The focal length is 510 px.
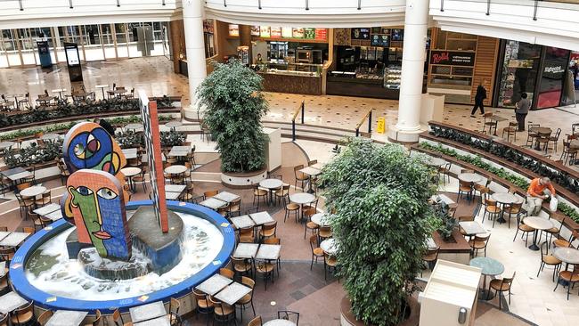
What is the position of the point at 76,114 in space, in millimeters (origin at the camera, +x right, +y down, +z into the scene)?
(-8431, -1919, 20125)

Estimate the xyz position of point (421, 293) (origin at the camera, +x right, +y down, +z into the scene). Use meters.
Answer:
(2.01, 1.98, 7.72)

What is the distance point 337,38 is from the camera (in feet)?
81.6

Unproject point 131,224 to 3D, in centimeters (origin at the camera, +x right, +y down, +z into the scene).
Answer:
(-349, 137, 1125)

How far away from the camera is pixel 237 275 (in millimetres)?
10984

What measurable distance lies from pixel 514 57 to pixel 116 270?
18598 millimetres

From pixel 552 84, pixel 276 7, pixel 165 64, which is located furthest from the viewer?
pixel 165 64

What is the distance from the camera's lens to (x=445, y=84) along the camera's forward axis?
23.2 m

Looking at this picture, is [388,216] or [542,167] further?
[542,167]

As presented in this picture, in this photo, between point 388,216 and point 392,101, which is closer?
point 388,216

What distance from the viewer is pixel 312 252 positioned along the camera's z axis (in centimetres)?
1183

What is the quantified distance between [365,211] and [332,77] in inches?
692

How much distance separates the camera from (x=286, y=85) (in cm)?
2516

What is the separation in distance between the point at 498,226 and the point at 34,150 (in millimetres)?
13930

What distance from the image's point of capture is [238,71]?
1475cm

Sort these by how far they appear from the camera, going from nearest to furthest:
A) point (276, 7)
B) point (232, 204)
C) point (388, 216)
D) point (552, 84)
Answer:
point (388, 216) → point (232, 204) → point (276, 7) → point (552, 84)

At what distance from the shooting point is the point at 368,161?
8.45m

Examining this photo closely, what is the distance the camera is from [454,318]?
7.40 m

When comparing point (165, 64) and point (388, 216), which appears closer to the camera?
point (388, 216)

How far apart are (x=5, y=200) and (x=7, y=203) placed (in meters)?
0.23

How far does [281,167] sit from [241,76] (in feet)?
11.3

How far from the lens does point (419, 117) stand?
18.5 meters

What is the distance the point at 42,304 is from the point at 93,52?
3006cm
